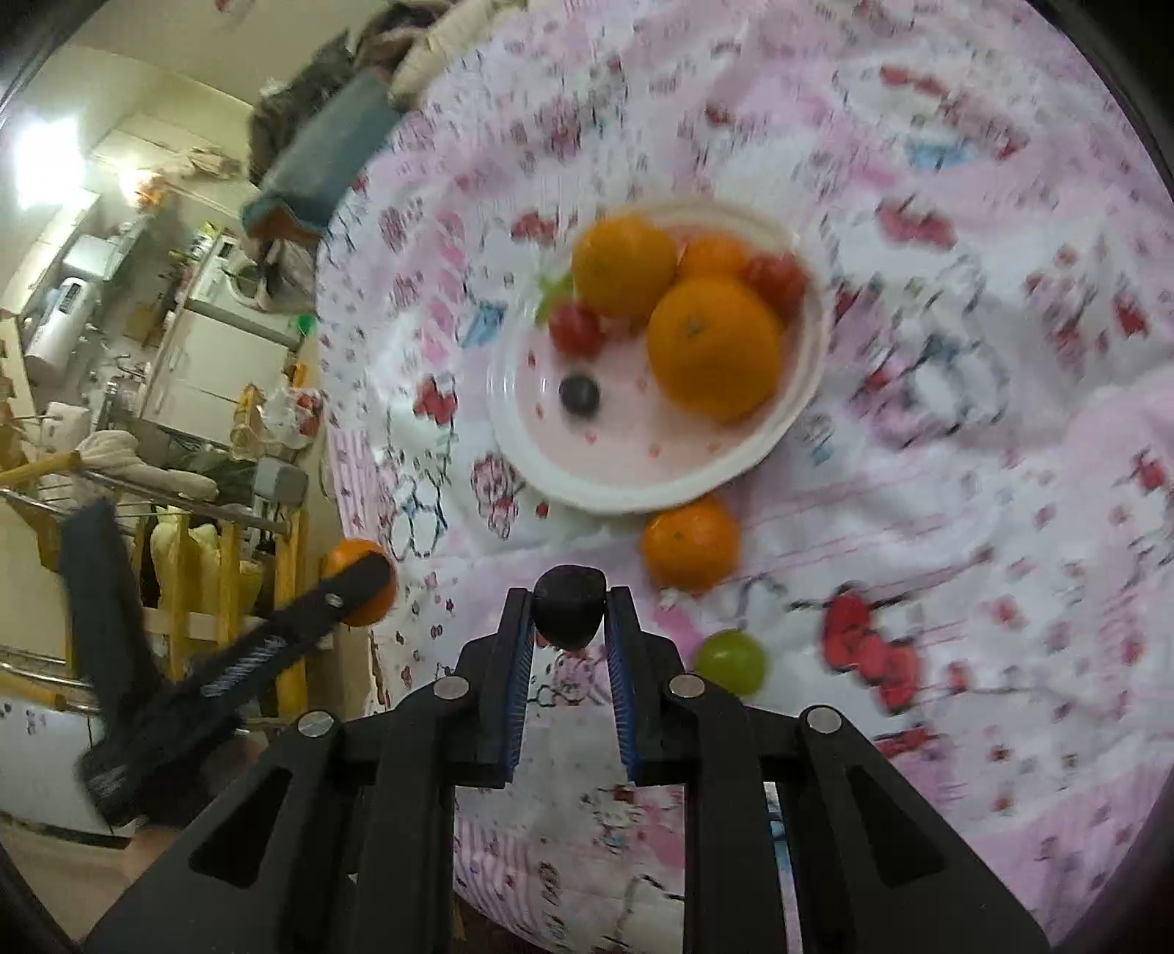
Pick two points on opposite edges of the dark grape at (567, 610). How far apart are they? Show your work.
Actual size ~ 2.5 cm
Edge pixels: (563, 650), (572, 565)
Size in the image = sqrt((572 - 563)**2 + (650 - 565)**2) = 85 px
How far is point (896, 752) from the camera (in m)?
0.117
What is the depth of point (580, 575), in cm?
12.9
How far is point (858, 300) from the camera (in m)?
0.170
